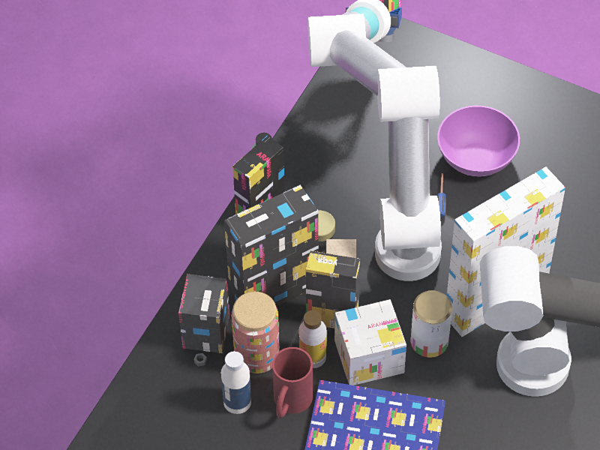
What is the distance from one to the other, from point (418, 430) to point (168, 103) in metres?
1.49

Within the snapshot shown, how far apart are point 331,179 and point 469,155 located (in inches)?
10.38

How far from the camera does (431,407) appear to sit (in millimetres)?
3151

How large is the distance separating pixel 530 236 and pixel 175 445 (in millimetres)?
695

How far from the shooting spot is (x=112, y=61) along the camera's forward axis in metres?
4.44

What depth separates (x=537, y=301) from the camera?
2.96m

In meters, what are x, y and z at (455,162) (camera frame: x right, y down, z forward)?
(0.290, -0.117, 3.448)

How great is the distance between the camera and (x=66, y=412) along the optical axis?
3.91 m

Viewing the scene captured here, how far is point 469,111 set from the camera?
346.4 centimetres

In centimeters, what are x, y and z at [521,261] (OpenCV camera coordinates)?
(35.7, 5.9, 298.2)

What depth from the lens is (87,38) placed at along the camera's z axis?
176.58 inches

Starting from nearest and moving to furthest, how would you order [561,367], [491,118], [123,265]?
[561,367]
[491,118]
[123,265]

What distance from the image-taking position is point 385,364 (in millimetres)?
3162

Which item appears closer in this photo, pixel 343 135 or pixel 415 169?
pixel 415 169

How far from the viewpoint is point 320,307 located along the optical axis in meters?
3.21

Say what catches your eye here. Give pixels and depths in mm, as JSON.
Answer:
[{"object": "bottle", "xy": [313, 337], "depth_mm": 3134}, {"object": "box", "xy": [331, 284], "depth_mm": 3140}]

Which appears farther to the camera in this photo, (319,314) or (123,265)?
(123,265)

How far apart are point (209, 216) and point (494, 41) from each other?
2.769 feet
